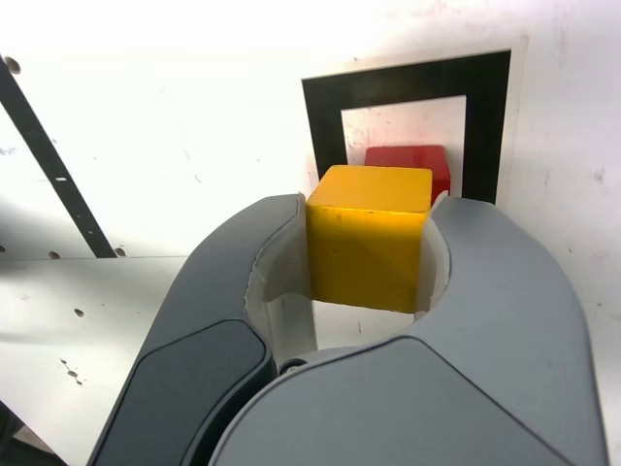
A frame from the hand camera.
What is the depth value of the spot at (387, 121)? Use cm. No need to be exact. 20 centimetres
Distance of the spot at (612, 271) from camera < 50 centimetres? yep
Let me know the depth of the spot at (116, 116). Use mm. 224 millimetres
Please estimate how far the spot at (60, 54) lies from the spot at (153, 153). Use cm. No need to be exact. 7 centimetres
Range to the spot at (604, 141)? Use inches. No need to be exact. 7 inches
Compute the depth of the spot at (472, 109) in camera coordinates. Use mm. 186 millimetres
